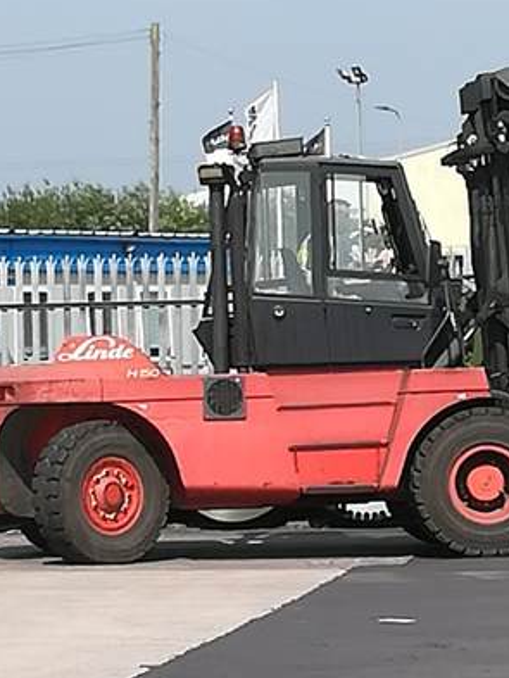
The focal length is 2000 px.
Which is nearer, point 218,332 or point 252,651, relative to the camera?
point 252,651

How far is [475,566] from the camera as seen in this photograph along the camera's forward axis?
1477 centimetres

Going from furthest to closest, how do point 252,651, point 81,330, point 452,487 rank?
point 81,330, point 452,487, point 252,651

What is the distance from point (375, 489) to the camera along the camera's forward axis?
1525 cm

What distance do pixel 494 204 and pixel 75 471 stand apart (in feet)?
12.9

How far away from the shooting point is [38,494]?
1528 cm

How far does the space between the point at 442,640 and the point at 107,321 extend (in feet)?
34.3

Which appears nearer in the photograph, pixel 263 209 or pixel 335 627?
pixel 335 627

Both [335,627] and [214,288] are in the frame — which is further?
[214,288]

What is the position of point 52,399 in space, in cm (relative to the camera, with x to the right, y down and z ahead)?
(-153, 46, 1531)

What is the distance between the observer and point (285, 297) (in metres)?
15.4

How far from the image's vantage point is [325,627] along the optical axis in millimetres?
11630

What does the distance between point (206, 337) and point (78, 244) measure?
13.8 metres

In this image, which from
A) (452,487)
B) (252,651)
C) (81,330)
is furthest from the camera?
(81,330)

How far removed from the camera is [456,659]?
410 inches

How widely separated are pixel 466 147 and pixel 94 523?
414 centimetres

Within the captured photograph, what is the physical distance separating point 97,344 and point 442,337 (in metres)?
2.70

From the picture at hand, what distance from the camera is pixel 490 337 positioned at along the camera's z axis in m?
15.9

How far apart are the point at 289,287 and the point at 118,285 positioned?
6930mm

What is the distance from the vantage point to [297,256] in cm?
1538

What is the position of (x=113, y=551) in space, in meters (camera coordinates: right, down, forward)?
(-1.09, 1.63, 15.43)

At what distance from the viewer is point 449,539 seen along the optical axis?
15.2 m

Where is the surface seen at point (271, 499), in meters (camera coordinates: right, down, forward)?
(0.13, 1.23, 15.28)
